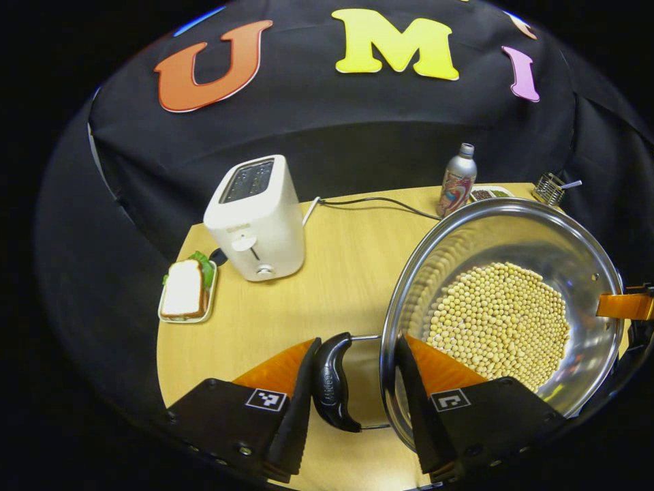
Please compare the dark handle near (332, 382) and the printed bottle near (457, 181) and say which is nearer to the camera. The dark handle
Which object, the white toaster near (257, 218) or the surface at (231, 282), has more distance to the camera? The surface at (231, 282)
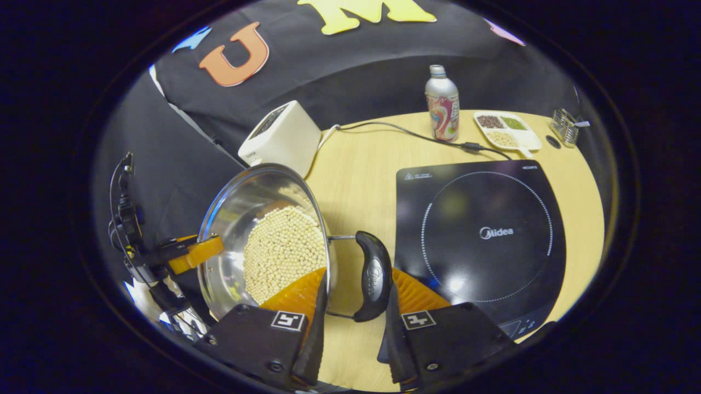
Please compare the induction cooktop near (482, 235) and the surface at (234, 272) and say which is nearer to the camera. The induction cooktop near (482, 235)
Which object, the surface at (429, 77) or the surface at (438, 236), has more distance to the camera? The surface at (429, 77)
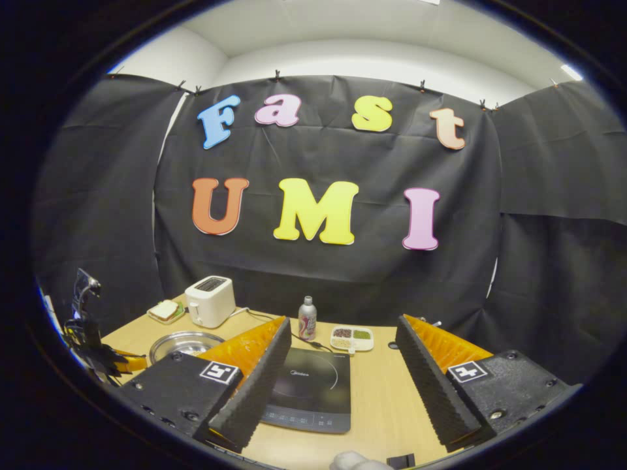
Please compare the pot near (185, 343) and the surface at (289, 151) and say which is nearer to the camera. The pot near (185, 343)
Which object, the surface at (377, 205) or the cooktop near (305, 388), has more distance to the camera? The surface at (377, 205)
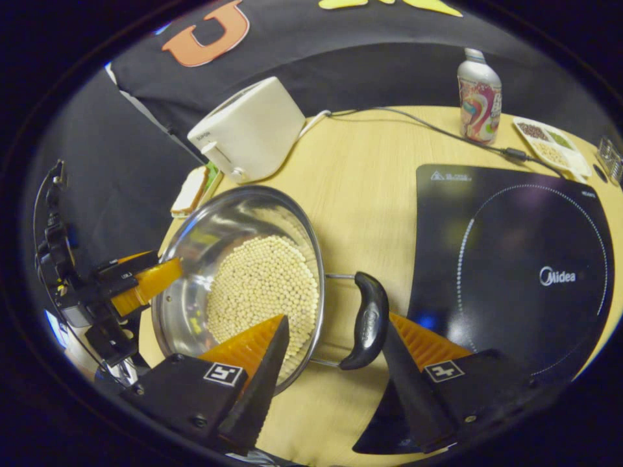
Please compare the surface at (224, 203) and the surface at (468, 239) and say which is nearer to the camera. The surface at (468, 239)
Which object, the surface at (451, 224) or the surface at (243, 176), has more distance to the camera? The surface at (243, 176)
